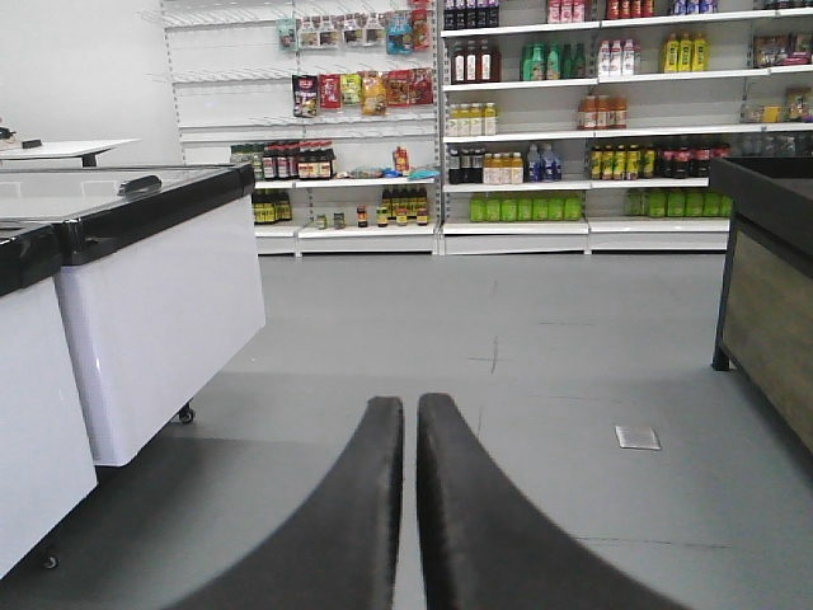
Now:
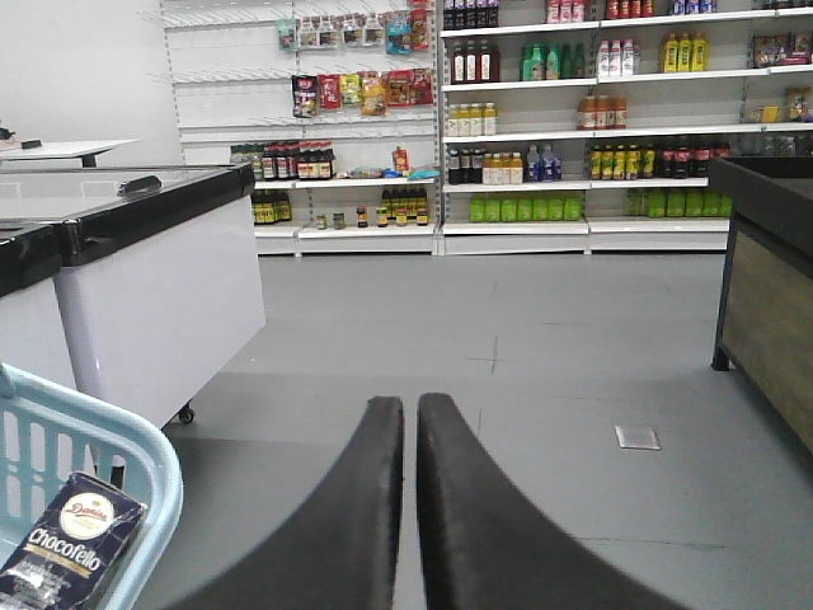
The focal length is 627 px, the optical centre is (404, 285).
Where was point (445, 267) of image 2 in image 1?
[445, 267]
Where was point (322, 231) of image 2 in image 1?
[322, 231]
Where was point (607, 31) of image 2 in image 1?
[608, 31]
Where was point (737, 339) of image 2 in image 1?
[737, 340]
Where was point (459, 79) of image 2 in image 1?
[459, 79]
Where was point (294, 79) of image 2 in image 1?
[294, 79]
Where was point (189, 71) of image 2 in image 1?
[190, 71]
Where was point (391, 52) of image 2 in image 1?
[392, 52]
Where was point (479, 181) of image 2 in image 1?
[479, 180]
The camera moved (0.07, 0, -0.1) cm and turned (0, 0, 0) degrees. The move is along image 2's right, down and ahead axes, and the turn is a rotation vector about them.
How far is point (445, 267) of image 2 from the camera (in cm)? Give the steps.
Match in image 1: (445, 267)
Lens distortion: small
Corrected for the turn = (445, 267) rotated by (0, 0, 0) degrees = (445, 267)
Parallax in x = 445 - 445 = 0 px, too small to triangulate
Depth by eye ≈ 367.4 cm
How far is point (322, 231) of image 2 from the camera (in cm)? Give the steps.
Match in image 1: (322, 231)
Lens distortion: small
Corrected for the turn = (322, 231) rotated by (0, 0, 0) degrees = (322, 231)
Parallax in x = 322 - 322 = 0 px, too small to triangulate
Depth by eye ≈ 405.6 cm
